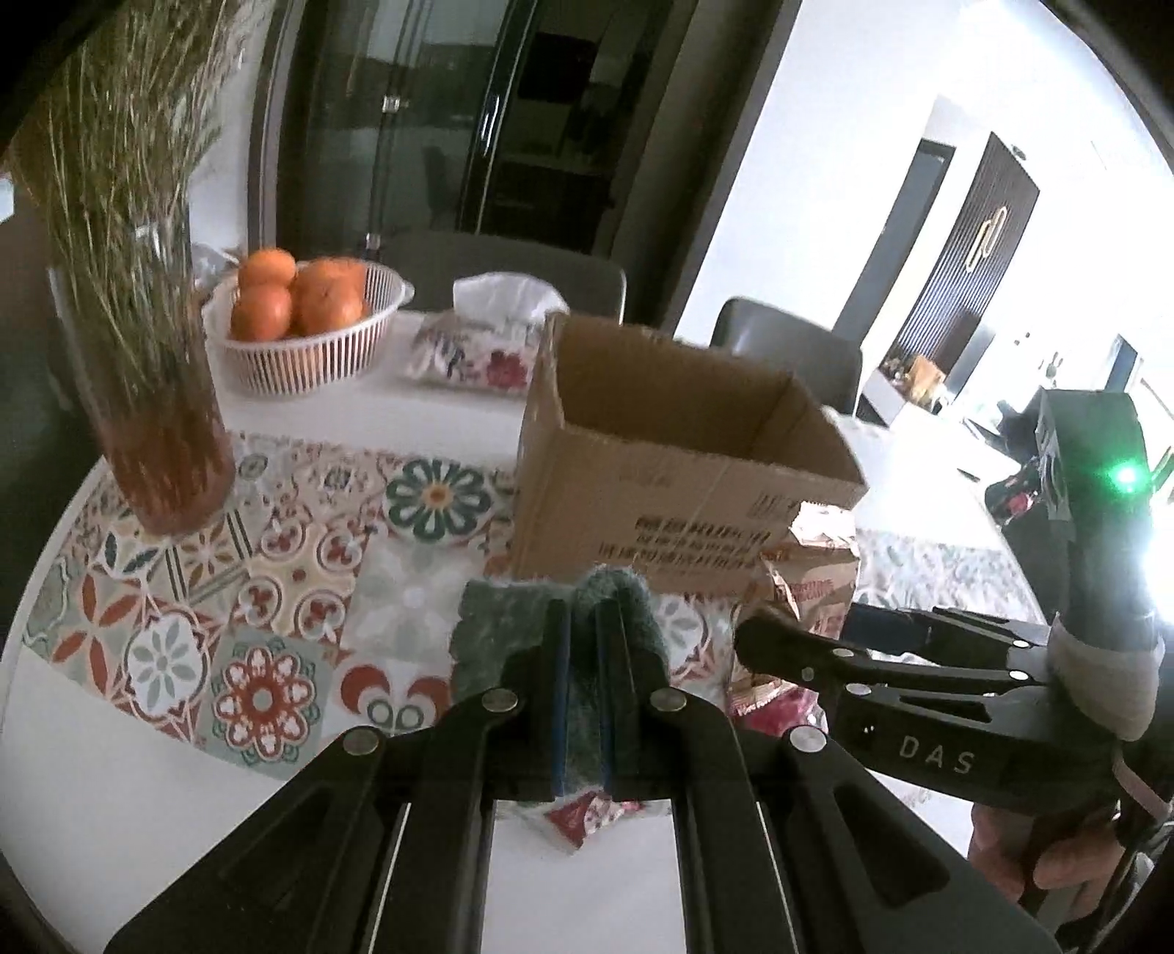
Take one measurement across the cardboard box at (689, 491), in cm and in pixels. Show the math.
Actual size ~ 20.4 cm
Edge pixels: (680, 592), (704, 349)
Apparent size = sqrt((704 - 680)**2 + (592 - 349)**2) = 244 px
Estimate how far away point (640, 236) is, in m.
1.431
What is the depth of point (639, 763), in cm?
6.8
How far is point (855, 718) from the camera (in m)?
0.086
